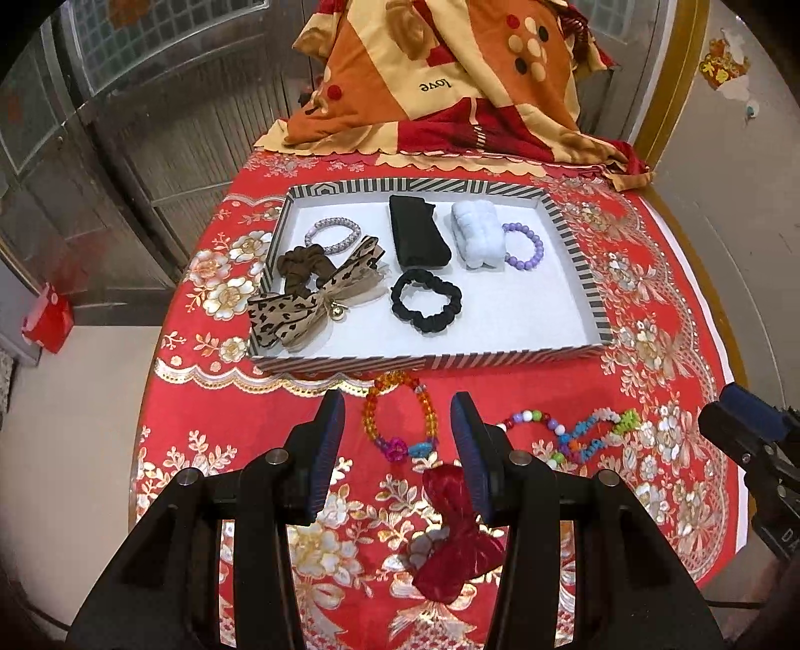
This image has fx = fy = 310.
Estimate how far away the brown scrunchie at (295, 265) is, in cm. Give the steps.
True size ≈ 4.8 cm
Edge pixels: (284, 283), (324, 255)
Size in pixels = √((324 − 284)² + (283 − 255)²) = 49 px
Depth = focal length × true size ÷ size in pixels = 310 × 4.8 ÷ 49 = 30.4 cm
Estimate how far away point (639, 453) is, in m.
0.219
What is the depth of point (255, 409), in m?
0.249
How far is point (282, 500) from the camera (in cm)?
6.6
